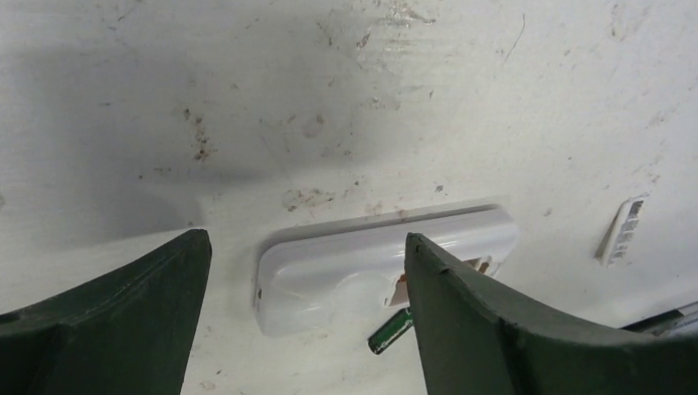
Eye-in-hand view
In this picture, how far from the camera is the spot at pixel <553, 42>?
(A) 116 mm
(B) 176 mm
B
The spot at pixel <529, 115> is it farther from camera than the spot at pixel <151, 239>?
(A) Yes
(B) No
A
Work out whether the spot at pixel <305, 4> or the spot at pixel <379, 110> is the more distant one.
(A) the spot at pixel <305, 4>
(B) the spot at pixel <379, 110>
B
The spot at pixel <514, 48> further away than the spot at pixel <367, 390>?
(A) Yes
(B) No
B
I need the actual distance from the spot at pixel <379, 110> to the spot at pixel <514, 48>, not the on-screen one.
(A) 128 mm
(B) 27 mm
(C) 12 mm
(D) 59 mm
D
Distance between the spot at pixel <529, 115> and the spot at pixel <553, 42> please
(A) 67 mm
(B) 138 mm
(C) 33 mm
C
